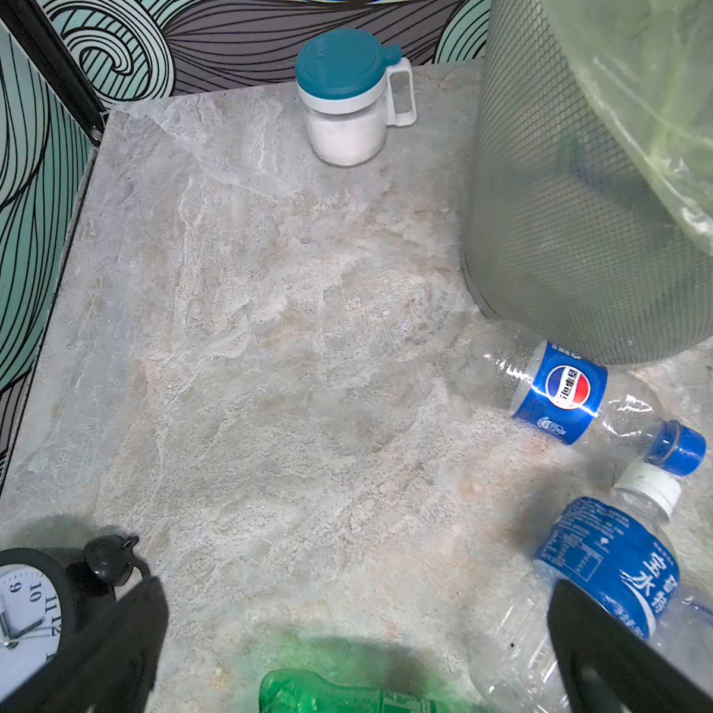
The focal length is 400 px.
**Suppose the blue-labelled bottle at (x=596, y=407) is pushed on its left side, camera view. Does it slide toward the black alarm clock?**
No.

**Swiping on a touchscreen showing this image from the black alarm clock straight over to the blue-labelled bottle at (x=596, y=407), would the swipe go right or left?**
Right.

